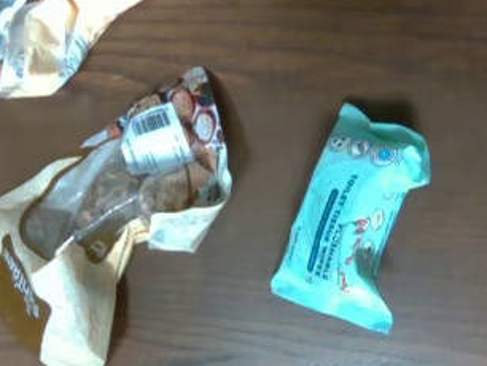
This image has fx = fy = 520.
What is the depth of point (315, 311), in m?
0.335
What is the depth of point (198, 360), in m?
0.354
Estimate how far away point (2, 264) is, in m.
0.354
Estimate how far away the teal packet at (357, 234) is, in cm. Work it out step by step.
Real size: about 11.5 cm
Opposite edges: (327, 314), (400, 124)
Size in pixels = sqrt((400 - 327)^2 + (314 - 124)^2) = 204 px
Depth = focal length * real size / size in pixels = 520 * 11.5 / 204 = 29.3 cm
